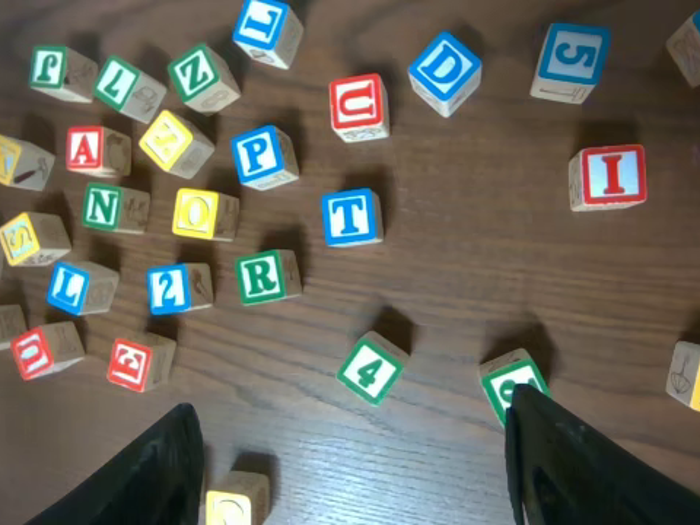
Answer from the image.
Is the yellow cube at (x=175, y=145) within a radius of 0.15 metres around the gripper fingertips?
A: No B: Yes
A
Does the red-lettered cube at (x=605, y=168) appear on the left or right relative to the tool tip?
A: right B: left
A
Distance from the jaw tips to the red-lettered cube at (x=605, y=168) along the approach axis?
A: 0.608 metres B: 0.397 metres C: 0.169 metres D: 0.259 metres
C
As viewed from the wrist camera, by how much is the red-lettered cube at (x=605, y=168) above or below the gripper's line in meters?
up 0.014 metres
